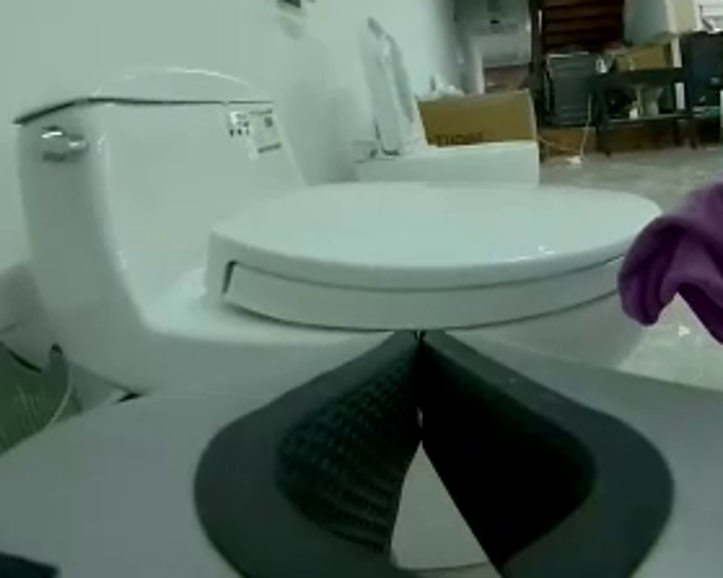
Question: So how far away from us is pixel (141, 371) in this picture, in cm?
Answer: Its depth is about 42cm.

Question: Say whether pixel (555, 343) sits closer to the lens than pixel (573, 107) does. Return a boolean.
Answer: True

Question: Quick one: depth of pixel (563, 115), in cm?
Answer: Estimated at 386cm.

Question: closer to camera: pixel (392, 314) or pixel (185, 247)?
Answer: Going with pixel (392, 314).

